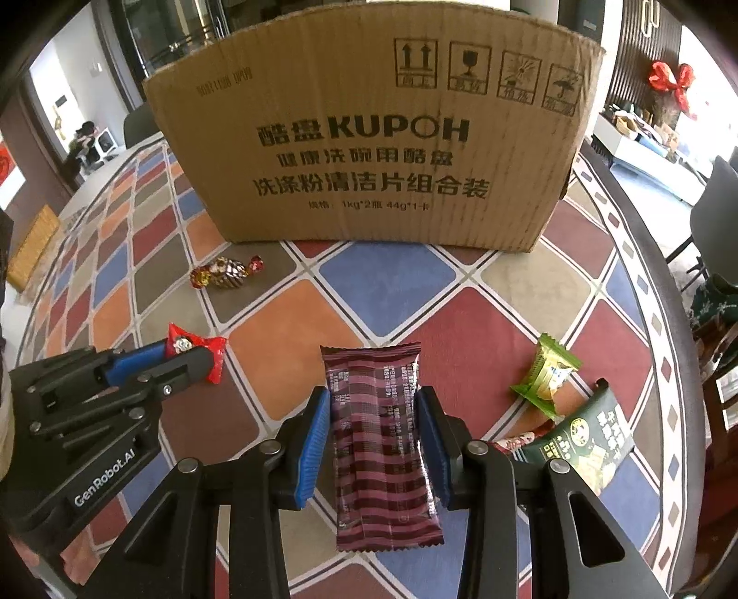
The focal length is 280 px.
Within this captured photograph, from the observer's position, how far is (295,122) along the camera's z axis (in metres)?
0.11

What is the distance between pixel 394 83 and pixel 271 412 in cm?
17.0

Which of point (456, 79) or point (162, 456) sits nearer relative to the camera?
point (456, 79)

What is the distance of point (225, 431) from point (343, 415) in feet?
0.26

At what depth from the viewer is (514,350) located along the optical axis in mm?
147

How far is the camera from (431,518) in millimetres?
88

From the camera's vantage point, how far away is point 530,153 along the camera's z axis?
105mm

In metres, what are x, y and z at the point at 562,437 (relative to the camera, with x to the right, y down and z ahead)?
(0.083, 0.053, 0.097)

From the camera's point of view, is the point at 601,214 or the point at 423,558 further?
the point at 601,214

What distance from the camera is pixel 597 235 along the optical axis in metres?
0.18

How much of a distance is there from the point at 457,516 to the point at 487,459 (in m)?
0.07

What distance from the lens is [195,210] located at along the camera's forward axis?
24.2cm

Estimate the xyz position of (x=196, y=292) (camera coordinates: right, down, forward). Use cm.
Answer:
(-13.4, -1.9, 18.7)

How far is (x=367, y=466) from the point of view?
102 mm

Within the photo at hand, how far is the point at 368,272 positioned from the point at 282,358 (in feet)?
0.25

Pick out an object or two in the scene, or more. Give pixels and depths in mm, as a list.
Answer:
- checkered tablecloth [415,276]: 175 mm
- red wrapper [509,444]: 106 mm
- brown cardboard box [369,147]: 120 mm
- red packet [217,345]: 147 mm
- dark green packet [586,437]: 97 mm
- light green packet [546,373]: 123 mm

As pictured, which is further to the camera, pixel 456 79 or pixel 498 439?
pixel 498 439

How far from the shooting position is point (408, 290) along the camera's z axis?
17.1 cm
